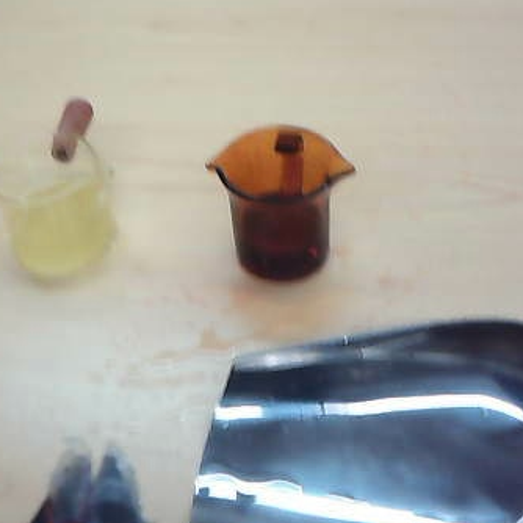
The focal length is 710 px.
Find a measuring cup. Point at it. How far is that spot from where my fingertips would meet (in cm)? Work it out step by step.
Where the fingertips would meet: at (95, 470), depth ≈ 9.6 cm
Measuring cup: at (281, 171), depth ≈ 36.0 cm
Forward = object depth - fingertip depth = 36.0 - 9.6 = 26.4 cm
Right of the fingertips ≈ 6.9 cm
Down from the fingertips ≈ -4.8 cm
Total distance = √(forward² + right² + down²) = √(26.4² + 6.9² + (-4.8)²) = 27.7 cm
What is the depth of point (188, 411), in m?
0.323
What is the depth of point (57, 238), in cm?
38.9
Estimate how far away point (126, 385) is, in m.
0.338
